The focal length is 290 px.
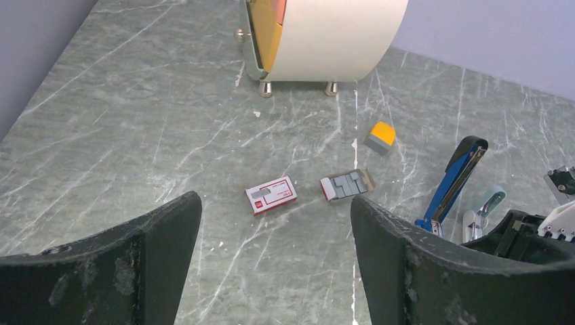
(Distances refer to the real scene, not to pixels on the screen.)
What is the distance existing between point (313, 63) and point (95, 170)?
338mm

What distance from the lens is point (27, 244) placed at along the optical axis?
0.34 metres

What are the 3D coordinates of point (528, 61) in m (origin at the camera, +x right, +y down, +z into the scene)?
(0.549, -0.233, 0.657)

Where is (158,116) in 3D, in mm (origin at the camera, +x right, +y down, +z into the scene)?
(-199, -74, 453)

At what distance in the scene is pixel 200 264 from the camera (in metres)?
0.38

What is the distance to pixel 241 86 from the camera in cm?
51.5

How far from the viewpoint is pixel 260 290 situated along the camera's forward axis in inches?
14.93

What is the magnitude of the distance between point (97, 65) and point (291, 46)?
323mm

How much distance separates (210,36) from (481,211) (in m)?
0.57

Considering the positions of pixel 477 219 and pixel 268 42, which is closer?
pixel 268 42

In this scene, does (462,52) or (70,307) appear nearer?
(70,307)

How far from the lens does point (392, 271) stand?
9.1cm

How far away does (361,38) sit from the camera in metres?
0.39

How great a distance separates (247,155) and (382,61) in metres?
0.38

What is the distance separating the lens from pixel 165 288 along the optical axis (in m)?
0.11

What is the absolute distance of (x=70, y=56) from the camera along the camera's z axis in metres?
0.46

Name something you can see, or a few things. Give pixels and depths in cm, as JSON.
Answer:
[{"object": "red-and-white box", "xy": [271, 195], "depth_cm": 42.3}]

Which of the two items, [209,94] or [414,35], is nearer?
[209,94]
